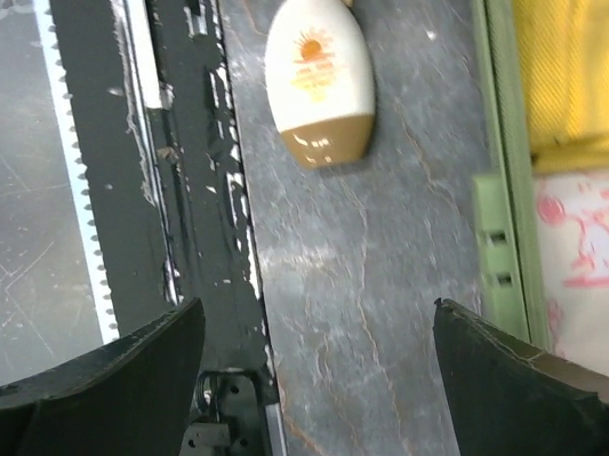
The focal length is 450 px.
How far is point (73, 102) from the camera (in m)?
0.30
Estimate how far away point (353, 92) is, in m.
0.24
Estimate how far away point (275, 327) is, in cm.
30.2
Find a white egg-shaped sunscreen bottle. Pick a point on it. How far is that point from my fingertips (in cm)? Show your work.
Where the fingertips would meet: pixel (317, 305), depth ≈ 14.9 cm
White egg-shaped sunscreen bottle: pixel (319, 77), depth ≈ 24.5 cm
Forward = object depth - fingertip depth = 24.5 - 14.9 = 9.6 cm
Right of the fingertips ≈ 0.0 cm
Down from the fingertips ≈ -11.5 cm
Total distance = sqrt(forward^2 + right^2 + down^2) = sqrt(9.6^2 + 0.0^2 + (-11.5)^2) = 15.0 cm
